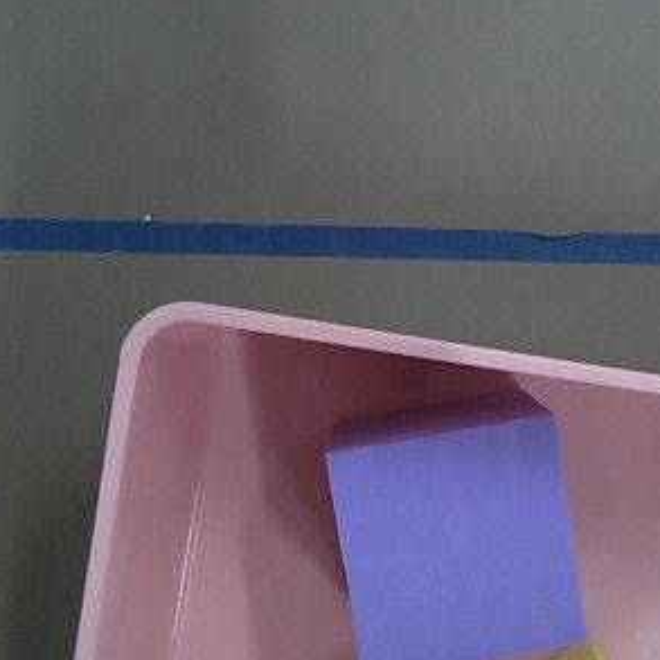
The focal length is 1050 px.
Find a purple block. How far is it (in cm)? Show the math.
Pixel: (449, 494)
Edge pixels: (344, 553), (568, 517)
Apparent span = √((568 − 344)² + (553 − 517)²) = 227 px
Actual span ≈ 6.0 cm
Depth = focal length × actual span ÷ apparent span = 1050 × 6.0 ÷ 227 = 27.8 cm
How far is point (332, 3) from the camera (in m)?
0.34
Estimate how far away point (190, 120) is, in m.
0.33
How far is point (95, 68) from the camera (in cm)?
33.0
